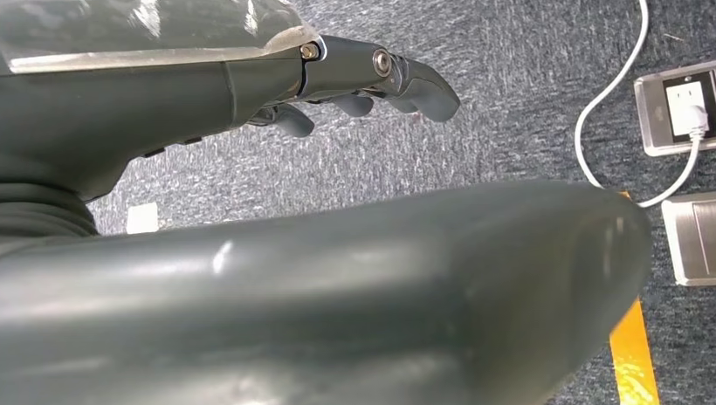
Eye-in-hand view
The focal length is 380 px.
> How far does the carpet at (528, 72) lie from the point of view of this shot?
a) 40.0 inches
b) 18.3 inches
b
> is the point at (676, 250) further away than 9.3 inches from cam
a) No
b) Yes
b
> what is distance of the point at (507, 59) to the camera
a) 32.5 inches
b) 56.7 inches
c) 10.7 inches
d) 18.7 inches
d
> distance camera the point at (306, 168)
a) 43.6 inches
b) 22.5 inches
b
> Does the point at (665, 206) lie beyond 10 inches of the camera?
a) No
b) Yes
b
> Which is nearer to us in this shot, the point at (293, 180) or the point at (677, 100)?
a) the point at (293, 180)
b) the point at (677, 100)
b
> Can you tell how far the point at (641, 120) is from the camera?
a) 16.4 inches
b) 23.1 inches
a
